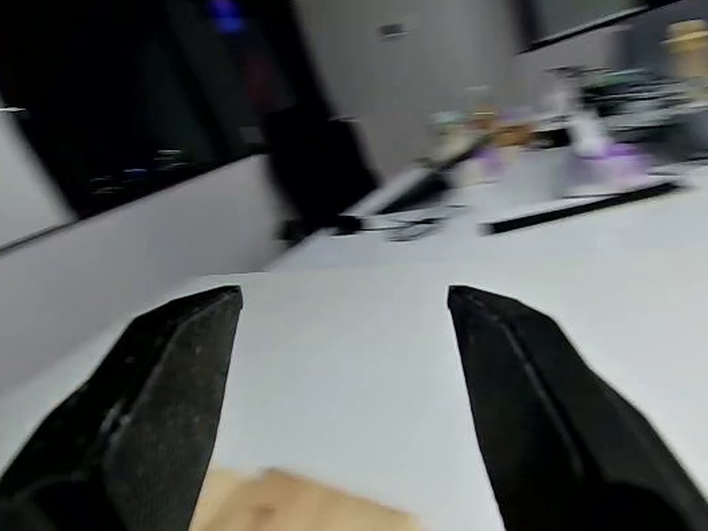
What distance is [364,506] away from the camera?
25.3cm

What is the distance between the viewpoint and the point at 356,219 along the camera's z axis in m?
0.940

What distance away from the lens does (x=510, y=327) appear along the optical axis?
69 millimetres

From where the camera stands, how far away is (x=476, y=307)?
0.081m

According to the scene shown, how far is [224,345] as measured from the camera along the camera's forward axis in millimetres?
92

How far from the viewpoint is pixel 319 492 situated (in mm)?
272

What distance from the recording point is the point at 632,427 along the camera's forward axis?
0.177ft

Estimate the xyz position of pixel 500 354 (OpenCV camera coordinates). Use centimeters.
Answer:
(2.6, 1.6, 7.1)

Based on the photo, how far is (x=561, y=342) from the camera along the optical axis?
6.6 cm

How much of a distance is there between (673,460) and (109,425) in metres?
0.074

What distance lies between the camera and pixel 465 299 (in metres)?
0.088

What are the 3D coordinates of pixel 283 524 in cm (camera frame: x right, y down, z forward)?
(-4.5, 16.7, 26.0)

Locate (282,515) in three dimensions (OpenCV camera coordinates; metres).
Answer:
(-0.047, 0.164, 0.267)
